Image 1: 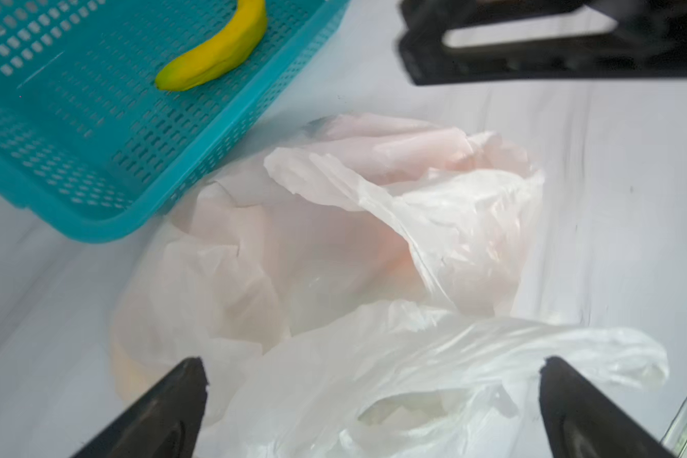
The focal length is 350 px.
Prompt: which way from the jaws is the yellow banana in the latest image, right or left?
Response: Left.

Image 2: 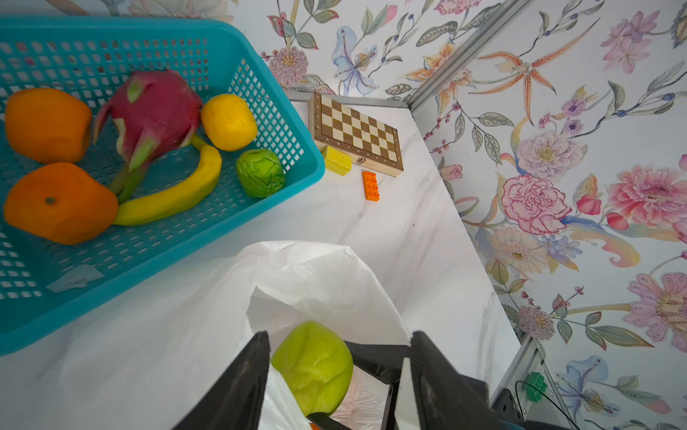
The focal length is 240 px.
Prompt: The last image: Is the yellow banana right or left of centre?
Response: Left.

